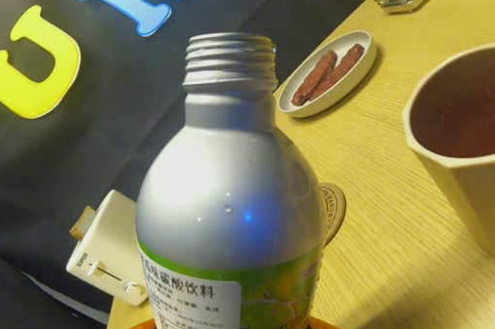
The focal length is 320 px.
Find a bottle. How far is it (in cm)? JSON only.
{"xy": [231, 241], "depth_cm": 8.2}
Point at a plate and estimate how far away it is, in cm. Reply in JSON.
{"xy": [357, 36], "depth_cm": 47.6}
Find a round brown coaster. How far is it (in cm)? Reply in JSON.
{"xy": [336, 200], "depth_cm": 33.3}
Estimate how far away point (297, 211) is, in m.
0.088
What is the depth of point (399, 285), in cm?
21.8
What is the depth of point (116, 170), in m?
0.767
